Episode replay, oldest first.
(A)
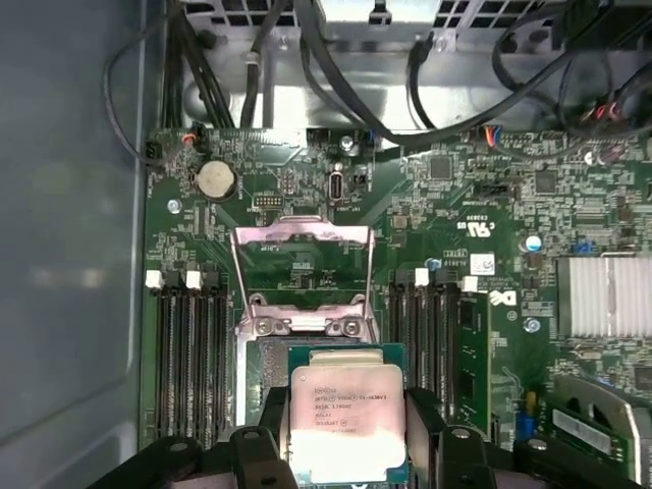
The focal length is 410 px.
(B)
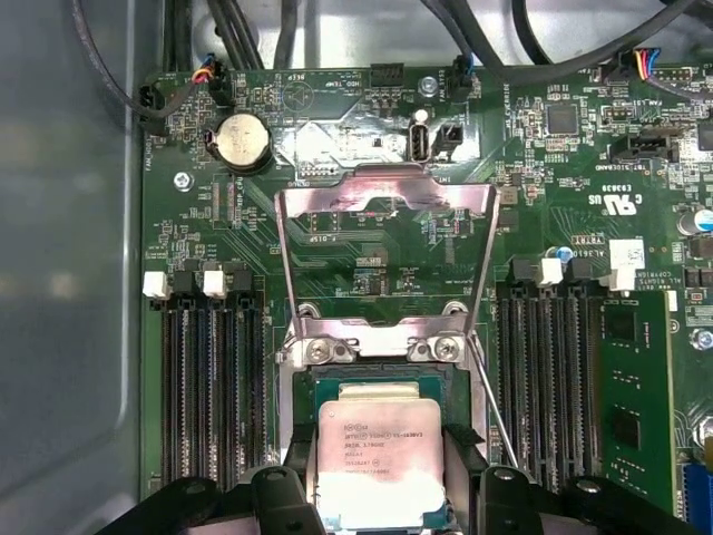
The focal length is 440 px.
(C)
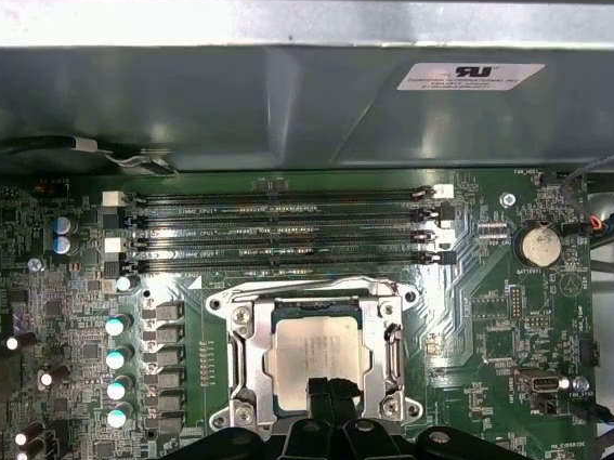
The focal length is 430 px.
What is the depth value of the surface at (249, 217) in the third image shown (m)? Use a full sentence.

The camera is 0.205 m from the surface at (249, 217) in the third image shown.

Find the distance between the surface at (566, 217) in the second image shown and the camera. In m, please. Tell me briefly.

Somewhere near 0.168 m.

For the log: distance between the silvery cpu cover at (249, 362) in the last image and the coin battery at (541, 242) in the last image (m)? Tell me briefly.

The distance is about 0.153 m.

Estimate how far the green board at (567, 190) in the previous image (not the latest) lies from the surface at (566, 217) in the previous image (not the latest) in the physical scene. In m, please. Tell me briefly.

Estimated: 0.011 m.

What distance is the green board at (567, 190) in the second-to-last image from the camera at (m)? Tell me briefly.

About 0.169 m from the camera.

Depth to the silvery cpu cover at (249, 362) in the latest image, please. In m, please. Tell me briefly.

Looks like 0.198 m.

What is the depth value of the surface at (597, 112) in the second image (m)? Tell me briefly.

Roughly 0.171 m.

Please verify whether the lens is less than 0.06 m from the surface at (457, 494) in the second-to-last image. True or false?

False.

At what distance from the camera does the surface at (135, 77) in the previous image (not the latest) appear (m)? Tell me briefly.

Approximately 0.166 m.

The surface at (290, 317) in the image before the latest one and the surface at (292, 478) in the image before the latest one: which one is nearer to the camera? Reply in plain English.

The surface at (292, 478) in the image before the latest one, by the look of it.

